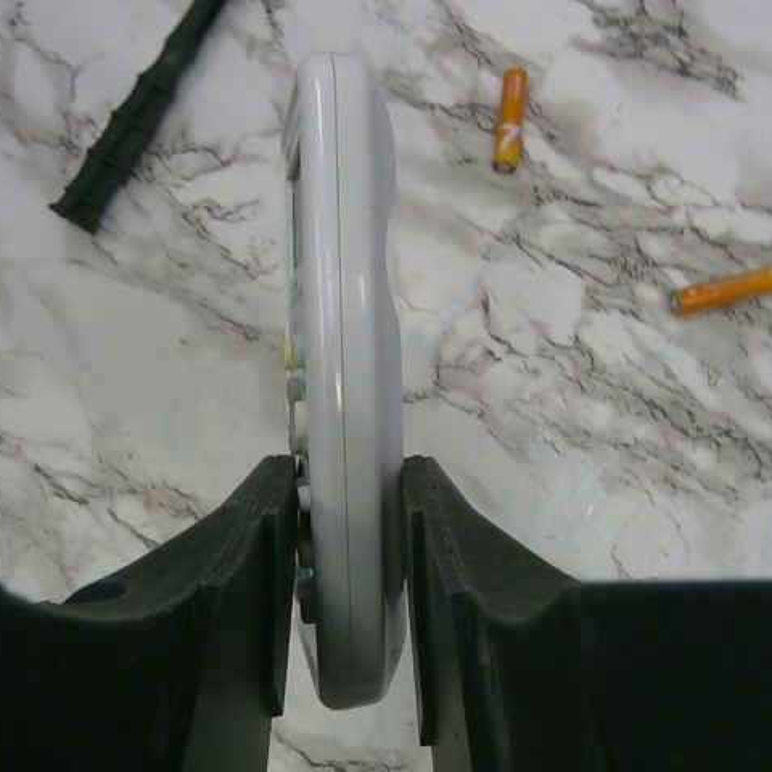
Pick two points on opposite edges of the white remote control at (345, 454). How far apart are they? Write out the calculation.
Actual span: about 12.3 cm
Edge pixels: (336, 53), (352, 706)
Span in pixels = sqrt((352 - 336)^2 + (706 - 53)^2) = 653 px
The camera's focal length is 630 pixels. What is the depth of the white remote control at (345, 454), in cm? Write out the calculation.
Depth = focal length * actual span / span in pixels = 630 * 12.3 / 653 = 11.9 cm
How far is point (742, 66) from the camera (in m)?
0.259
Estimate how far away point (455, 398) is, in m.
0.252
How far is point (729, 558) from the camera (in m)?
0.230
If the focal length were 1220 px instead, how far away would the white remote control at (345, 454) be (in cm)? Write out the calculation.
Depth = focal length * actual span / span in pixels = 1220 * 12.3 / 653 = 23.0 cm
